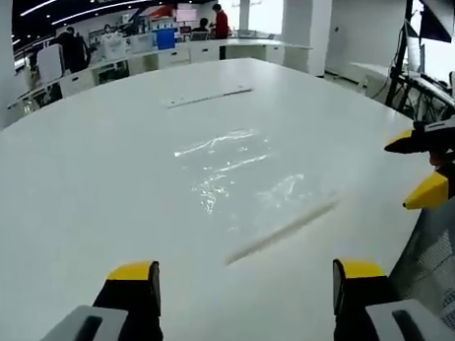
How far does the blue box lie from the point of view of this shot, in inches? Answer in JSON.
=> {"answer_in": 76.9}
